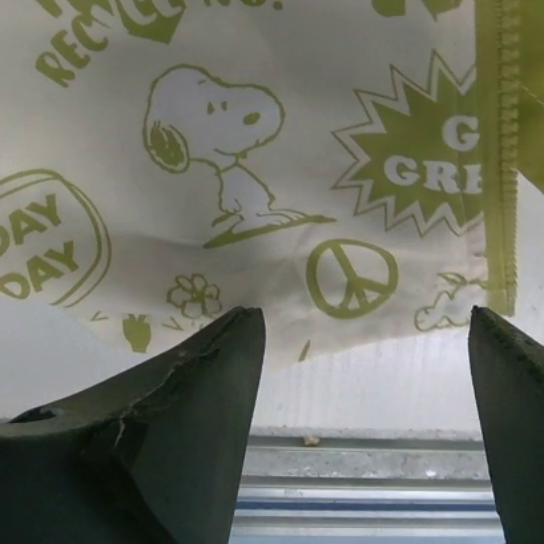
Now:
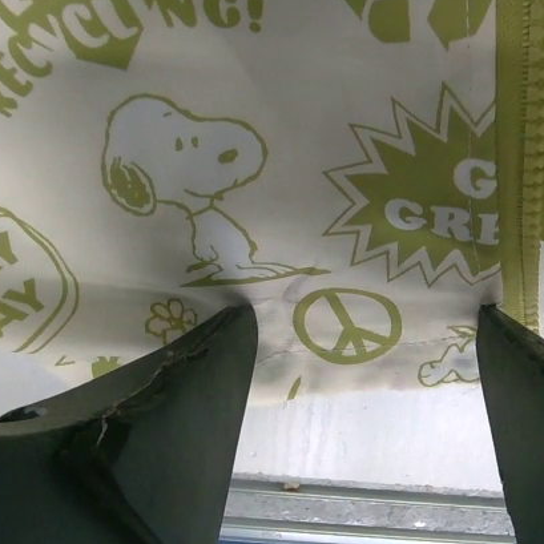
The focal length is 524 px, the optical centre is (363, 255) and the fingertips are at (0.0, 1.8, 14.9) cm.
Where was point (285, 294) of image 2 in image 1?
[297, 245]
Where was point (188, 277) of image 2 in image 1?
[212, 231]
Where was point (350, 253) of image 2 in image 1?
[354, 204]
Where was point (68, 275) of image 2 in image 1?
[103, 236]
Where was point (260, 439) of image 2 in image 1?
[284, 391]
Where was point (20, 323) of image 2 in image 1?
[57, 280]
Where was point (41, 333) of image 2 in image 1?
[77, 288]
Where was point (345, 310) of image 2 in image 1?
[349, 261]
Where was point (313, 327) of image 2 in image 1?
[322, 280]
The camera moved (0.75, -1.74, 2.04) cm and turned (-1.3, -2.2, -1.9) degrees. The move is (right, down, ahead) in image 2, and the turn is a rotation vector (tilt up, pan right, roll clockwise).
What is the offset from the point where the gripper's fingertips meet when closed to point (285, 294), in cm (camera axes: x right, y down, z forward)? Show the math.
Same point in image 1: (297, 245)
Lens distortion: small
Without the rotation = (297, 245) rotated by (1.3, 2.2, 1.9) degrees = (318, 231)
Disparity in y = 231 - 294 = -63 px
Pixels from centre = 231 - 255 = -24 px
Depth = (focal length · move down - pixels from centre · move ahead) / disparity = (524 · (-1.74) - (-24) · 2.04) / (-63) = (-911.76 - (-48.96)) / (-63) = -862.8 / (-63) = 13.7 cm
Right of the camera = (x - centre x) · depth / focal length = (285 - 363) · 13.7 / 524 = -2.0 cm
Down from the camera = (y - centre y) · depth / focal length = (294 - 255) · 13.7 / 524 = 1.0 cm
From the fingertips = (right, down, depth) - fingertips = (-2.0, 1.0, 13.7) - (0.0, 1.8, 14.9) = (-2.0, -0.8, -1.2) cm
Between the fingers? maybe
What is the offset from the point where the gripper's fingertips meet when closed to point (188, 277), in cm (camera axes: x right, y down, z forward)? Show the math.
Same point in image 1: (212, 231)
Lens distortion: small
Without the rotation = (212, 231) rotated by (1.3, 2.2, 1.9) degrees = (234, 215)
Disparity in y = 215 - 277 = -62 px
Pixels from centre = 215 - 255 = -40 px
Depth = (focal length · move down - pixels from centre · move ahead) / disparity = (524 · (-1.74) - (-40) · 2.04) / (-62) = (-911.76 - (-81.6)) / (-62) = -830.16 / (-62) = 13.4 cm
Right of the camera = (x - centre x) · depth / focal length = (188 - 363) · 13.4 / 524 = -4.5 cm
Down from the camera = (y - centre y) · depth / focal length = (277 - 255) · 13.4 / 524 = 0.6 cm
From the fingertips = (right, down, depth) - fingertips = (-4.5, 0.6, 13.4) - (0.0, 1.8, 14.9) = (-4.5, -1.2, -1.5) cm
Between the fingers? no
